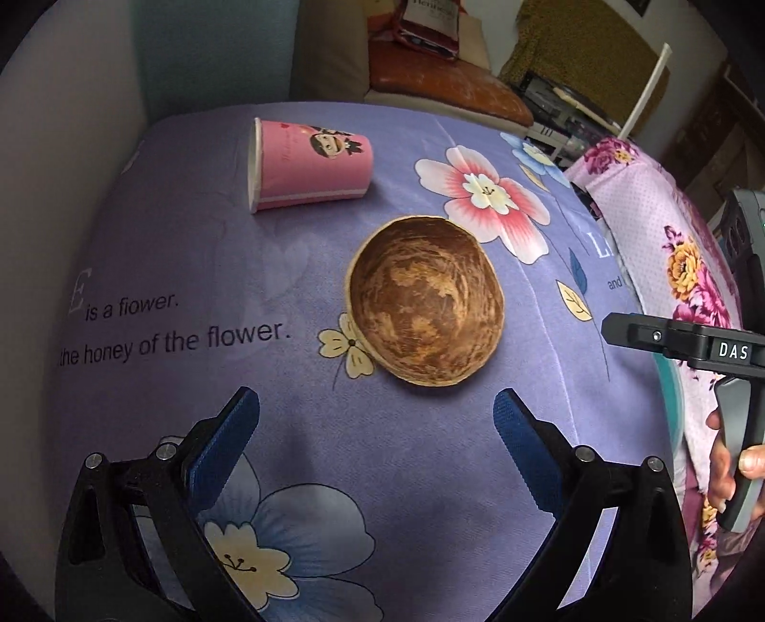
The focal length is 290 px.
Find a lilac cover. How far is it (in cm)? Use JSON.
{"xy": [376, 495], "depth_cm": 13.7}
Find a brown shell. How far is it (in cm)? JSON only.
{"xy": [423, 292], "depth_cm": 19.6}
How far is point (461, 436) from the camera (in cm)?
16.2
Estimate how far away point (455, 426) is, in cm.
16.4
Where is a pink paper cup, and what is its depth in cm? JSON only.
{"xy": [299, 165], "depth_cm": 17.0}
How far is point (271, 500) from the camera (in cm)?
12.5
